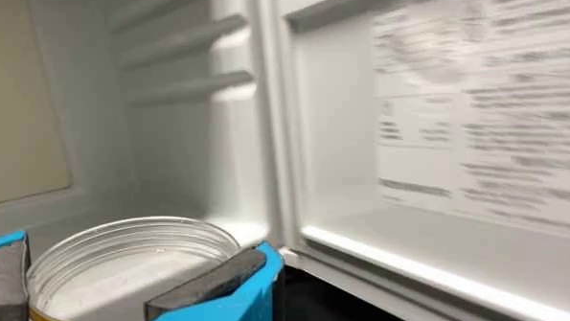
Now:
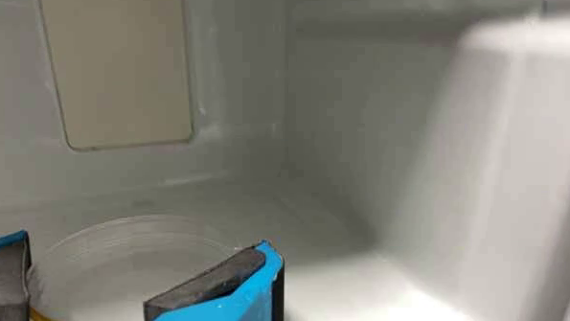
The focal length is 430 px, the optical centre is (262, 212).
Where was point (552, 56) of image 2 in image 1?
[239, 99]
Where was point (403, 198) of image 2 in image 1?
[210, 180]
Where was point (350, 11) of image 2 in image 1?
[159, 90]
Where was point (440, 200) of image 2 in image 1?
[224, 173]
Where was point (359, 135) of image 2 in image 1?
[181, 155]
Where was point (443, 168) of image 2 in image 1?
[221, 157]
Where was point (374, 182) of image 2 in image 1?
[195, 178]
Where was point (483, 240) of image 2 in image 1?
[244, 183]
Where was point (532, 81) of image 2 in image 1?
[237, 110]
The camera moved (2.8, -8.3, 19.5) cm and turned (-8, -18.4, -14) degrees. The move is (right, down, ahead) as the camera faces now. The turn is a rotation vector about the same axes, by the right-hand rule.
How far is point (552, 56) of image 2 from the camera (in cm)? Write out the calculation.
Same point in image 1: (239, 99)
Lens distortion: small
Without the rotation = (239, 99) rotated by (8, 18.4, 14) degrees = (421, 40)
Shift in x = 421 − 552 = -131 px
Pixels from centre = 421 − 262 = 159 px
Depth = (focal length × move right − pixels from centre × move ahead) / shift = (430 × 2.8 − 159 × 19.5) / (-131) = (1204 − 3100.5) / (-131) = -1896.5 / (-131) = 14.5 cm
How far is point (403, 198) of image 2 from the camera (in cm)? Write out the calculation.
Same point in image 1: (210, 180)
Lens distortion: small
Without the rotation = (210, 180) rotated by (8, 18.4, 14) degrees = (366, 123)
Shift in y = 123 − 198 = -75 px
Pixels from centre = 123 − 212 = -89 px
Depth = (focal length × move down − pixels from centre × move ahead) / shift = (430 × (-8.3) − (-89) × 19.5) / (-75) = (-3569 − (-1735.5)) / (-75) = -1833.5 / (-75) = 24.4 cm
